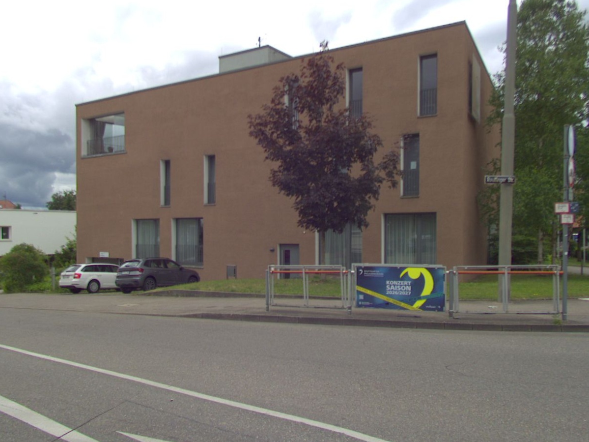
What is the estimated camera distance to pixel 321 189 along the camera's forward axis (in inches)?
623

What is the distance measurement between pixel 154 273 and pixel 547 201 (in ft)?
53.5

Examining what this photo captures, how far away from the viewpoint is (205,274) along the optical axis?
2556 centimetres

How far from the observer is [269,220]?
2390cm

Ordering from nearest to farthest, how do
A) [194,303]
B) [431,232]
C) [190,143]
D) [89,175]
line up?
1. [194,303]
2. [431,232]
3. [190,143]
4. [89,175]

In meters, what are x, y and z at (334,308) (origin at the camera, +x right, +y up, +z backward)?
(0.86, -1.90, -11.02)

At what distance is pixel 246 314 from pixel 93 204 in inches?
855

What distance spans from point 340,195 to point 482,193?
32.2ft

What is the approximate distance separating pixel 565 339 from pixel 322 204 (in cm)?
835

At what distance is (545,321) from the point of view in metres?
9.68

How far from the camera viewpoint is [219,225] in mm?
25245

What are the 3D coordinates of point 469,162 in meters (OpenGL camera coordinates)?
(7.26, 2.37, -21.34)

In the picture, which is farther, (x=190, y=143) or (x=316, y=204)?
(x=190, y=143)

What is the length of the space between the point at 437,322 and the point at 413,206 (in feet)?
37.7

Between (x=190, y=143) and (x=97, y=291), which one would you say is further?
(x=190, y=143)

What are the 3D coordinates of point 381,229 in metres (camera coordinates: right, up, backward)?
(3.66, -0.38, -21.34)

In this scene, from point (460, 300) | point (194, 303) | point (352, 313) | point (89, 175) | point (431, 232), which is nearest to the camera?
point (460, 300)

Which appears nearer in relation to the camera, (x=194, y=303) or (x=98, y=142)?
(x=194, y=303)

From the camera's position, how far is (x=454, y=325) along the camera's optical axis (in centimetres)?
963

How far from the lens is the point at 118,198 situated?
2866cm

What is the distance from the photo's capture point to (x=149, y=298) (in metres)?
17.9

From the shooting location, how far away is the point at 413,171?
69.7 ft

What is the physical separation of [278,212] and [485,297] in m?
12.0
